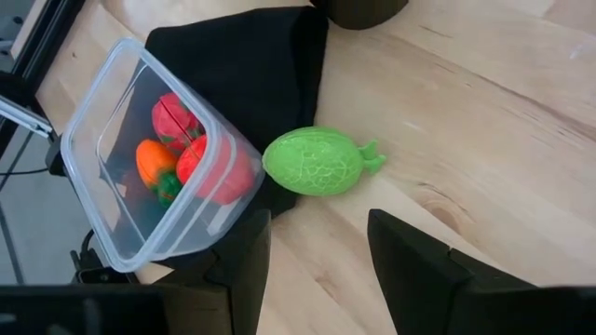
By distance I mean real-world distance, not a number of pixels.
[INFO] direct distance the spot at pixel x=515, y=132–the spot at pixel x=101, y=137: 33.4 cm
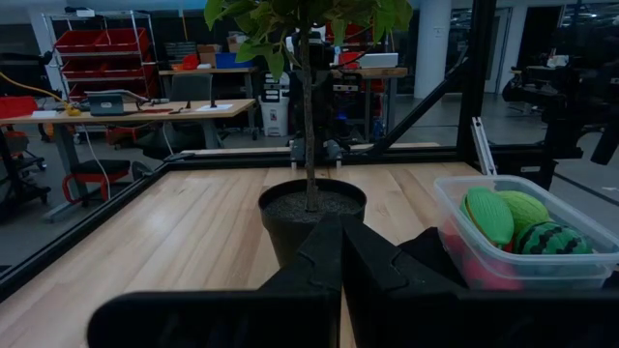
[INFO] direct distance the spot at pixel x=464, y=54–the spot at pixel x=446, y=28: 475.1 cm
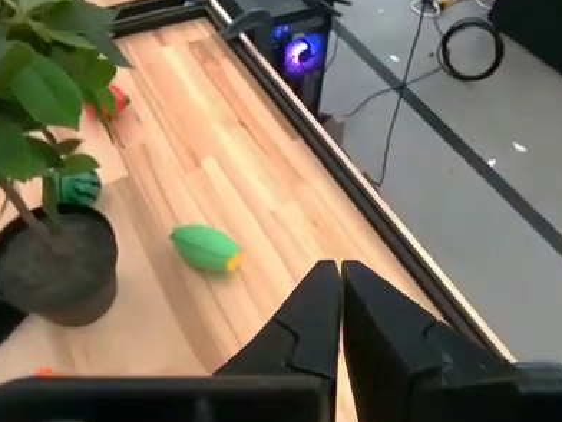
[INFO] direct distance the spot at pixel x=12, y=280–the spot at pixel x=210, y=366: 21.3 cm
